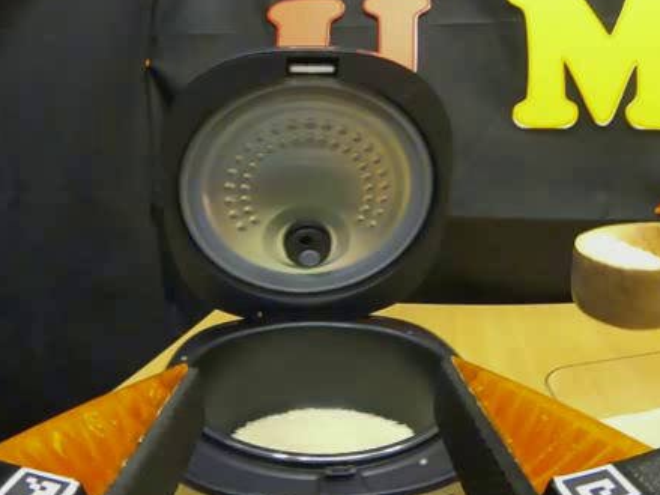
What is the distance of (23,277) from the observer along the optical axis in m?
0.770

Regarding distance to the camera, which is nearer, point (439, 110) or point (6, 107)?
point (439, 110)

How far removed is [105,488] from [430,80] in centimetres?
78.9

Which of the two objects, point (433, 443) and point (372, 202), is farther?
point (372, 202)

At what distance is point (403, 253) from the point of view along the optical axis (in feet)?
1.310

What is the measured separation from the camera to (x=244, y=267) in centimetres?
39.5

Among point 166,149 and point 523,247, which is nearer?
point 166,149

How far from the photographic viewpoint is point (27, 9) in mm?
641

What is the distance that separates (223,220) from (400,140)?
15.7 cm

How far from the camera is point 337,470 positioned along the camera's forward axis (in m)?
0.223

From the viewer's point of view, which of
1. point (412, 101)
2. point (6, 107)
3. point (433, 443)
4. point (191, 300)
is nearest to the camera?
point (433, 443)

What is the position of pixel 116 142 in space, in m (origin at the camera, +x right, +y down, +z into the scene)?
(-0.433, -0.227, 0.872)

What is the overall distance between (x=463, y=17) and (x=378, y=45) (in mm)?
163

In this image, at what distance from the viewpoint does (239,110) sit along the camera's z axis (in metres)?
0.318

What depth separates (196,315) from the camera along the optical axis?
1028 mm

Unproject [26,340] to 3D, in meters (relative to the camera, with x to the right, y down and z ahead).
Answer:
(-0.586, 0.234, 0.787)

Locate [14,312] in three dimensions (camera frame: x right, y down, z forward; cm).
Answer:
(-59.5, 16.7, 76.3)

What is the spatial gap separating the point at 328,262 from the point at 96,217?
26.30 inches

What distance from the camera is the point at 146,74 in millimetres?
888

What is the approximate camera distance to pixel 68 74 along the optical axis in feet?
2.464

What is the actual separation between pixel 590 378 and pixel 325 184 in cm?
40.6

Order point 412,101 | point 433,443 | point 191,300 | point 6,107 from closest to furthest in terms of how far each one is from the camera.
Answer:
point 433,443 → point 412,101 → point 6,107 → point 191,300

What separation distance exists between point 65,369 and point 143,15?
2.835 feet
